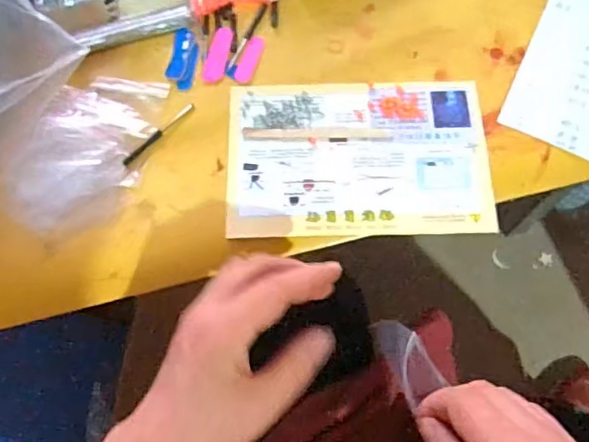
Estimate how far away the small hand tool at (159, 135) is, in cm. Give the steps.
Edge pixels: (123, 164), (193, 104)
Real size parallel to the image plane ≈ 7.6 cm
Size in the image = √((193 − 123)² + (164 − 104)²) = 92 px
Focal length ≈ 570 px
Depth = focal length × real size ÷ size in the image = 570 × 7.6 ÷ 92 = 47.1 cm
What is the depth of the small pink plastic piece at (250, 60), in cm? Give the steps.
Edge pixels: (258, 36), (239, 83)
Real size parallel to the image plane ≈ 4.4 cm
Size in the image = √((258 − 239)² + (83 − 36)²) = 51 px
Depth = focal length × real size ÷ size in the image = 570 × 4.4 ÷ 51 = 49.2 cm
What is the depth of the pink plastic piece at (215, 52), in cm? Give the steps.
Edge pixels: (225, 27), (210, 83)
Real size parallel to the image plane ≈ 5.1 cm
Size in the image = √((225 − 210)² + (83 − 27)²) = 58 px
Depth = focal length × real size ÷ size in the image = 570 × 5.1 ÷ 58 = 50.1 cm
